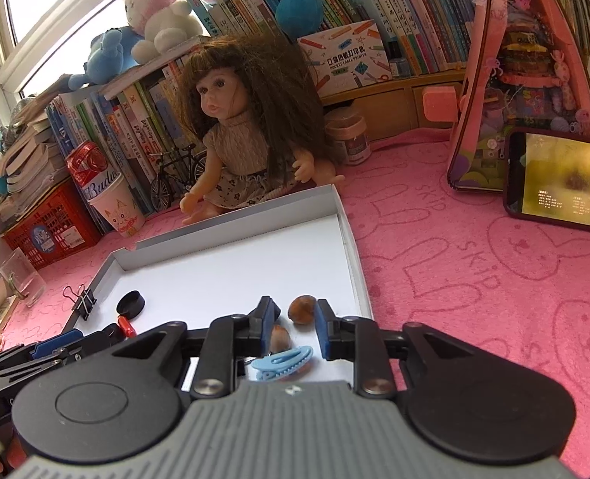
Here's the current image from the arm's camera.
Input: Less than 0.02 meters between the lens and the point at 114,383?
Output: No
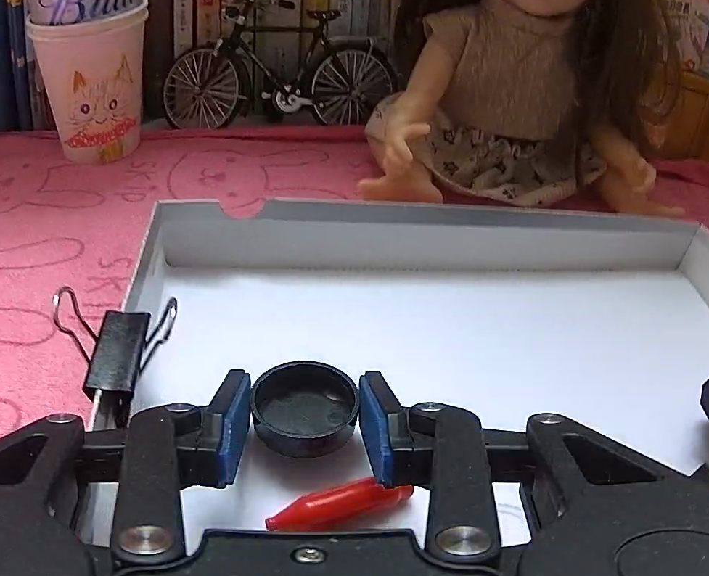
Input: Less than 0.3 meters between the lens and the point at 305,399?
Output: Yes
